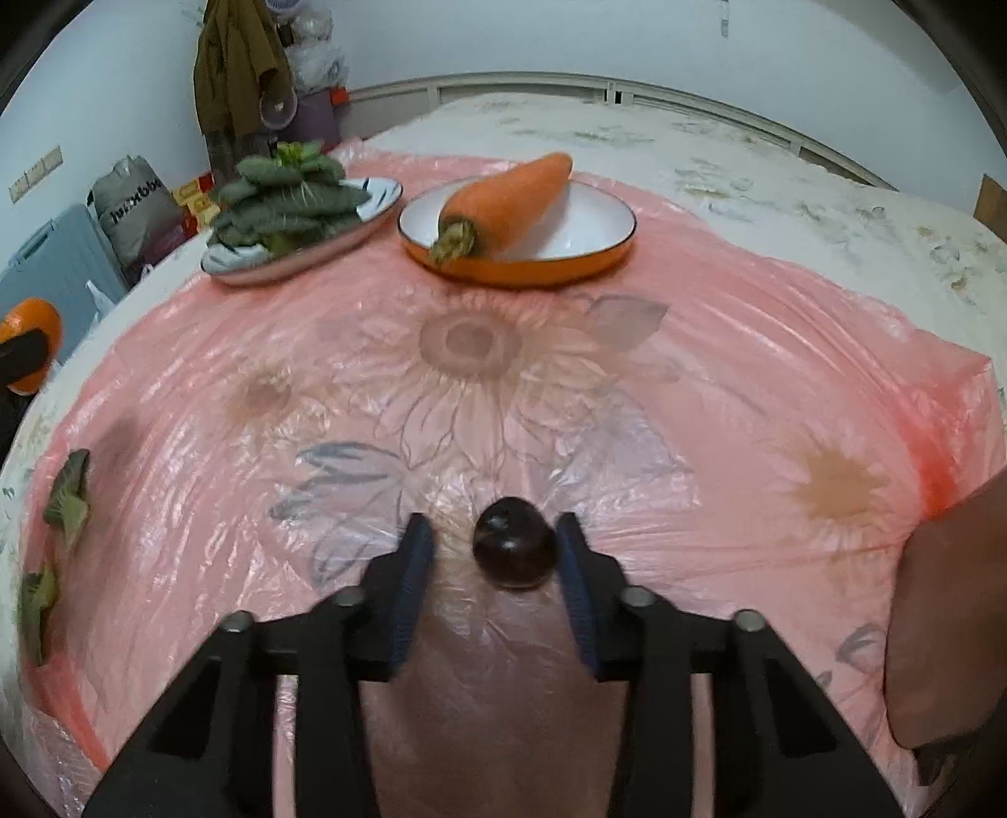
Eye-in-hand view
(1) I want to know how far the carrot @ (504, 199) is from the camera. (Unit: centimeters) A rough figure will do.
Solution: about 21 cm
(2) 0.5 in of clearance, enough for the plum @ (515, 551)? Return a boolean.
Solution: false
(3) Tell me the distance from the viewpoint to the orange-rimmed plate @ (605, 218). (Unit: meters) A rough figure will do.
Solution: about 0.25 m
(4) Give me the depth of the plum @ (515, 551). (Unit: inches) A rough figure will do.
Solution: about 4 in
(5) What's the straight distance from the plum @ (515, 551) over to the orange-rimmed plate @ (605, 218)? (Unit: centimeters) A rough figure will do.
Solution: about 24 cm
